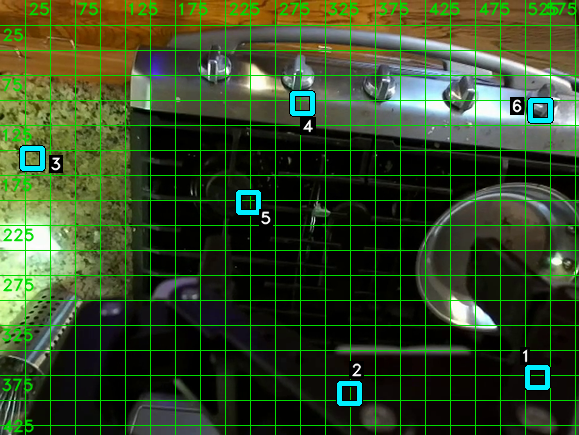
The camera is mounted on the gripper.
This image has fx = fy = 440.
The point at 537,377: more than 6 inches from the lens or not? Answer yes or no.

no

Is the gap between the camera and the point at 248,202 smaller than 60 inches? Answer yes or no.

yes

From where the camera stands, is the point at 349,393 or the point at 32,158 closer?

the point at 349,393

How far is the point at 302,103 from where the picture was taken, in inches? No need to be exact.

~26 inches

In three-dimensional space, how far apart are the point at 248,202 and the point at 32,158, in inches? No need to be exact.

~14 inches

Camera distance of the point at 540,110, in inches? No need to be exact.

~27 inches

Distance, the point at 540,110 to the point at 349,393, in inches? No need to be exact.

~29 inches

